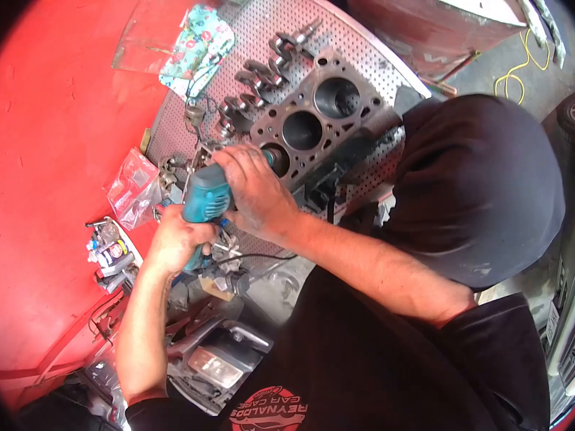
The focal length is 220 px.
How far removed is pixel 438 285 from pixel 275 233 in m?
0.206

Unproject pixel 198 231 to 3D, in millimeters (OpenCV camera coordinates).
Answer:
(-107, 18, 250)

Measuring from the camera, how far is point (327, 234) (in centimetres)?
26.8

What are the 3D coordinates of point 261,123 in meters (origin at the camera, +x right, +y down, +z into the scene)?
(-0.047, -0.165, 0.373)

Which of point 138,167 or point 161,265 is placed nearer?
point 161,265

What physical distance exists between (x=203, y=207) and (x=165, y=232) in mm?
59

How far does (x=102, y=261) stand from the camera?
0.764 meters

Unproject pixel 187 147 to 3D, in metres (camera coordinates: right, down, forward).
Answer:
(-0.398, -0.273, 0.786)

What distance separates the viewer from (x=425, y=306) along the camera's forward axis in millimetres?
184

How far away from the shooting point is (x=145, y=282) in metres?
0.221

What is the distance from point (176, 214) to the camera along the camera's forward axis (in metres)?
0.258

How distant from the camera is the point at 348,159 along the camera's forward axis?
505 millimetres

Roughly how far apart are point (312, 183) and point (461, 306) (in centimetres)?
45.7

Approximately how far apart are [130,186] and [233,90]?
2.239ft

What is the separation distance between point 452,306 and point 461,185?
14.6 cm

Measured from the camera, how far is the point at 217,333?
1.489m

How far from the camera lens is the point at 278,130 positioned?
14.27 inches

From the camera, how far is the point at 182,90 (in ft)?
2.126

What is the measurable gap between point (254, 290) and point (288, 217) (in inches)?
89.40

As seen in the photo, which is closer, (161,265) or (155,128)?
(161,265)
